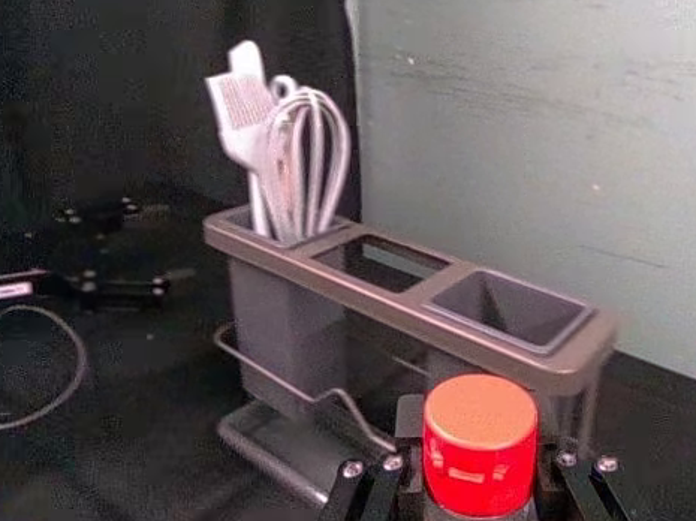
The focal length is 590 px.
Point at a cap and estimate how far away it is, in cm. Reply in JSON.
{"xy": [466, 481], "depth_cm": 12.5}
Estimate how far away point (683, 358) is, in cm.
80.1
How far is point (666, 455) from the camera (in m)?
0.407
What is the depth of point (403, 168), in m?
0.995
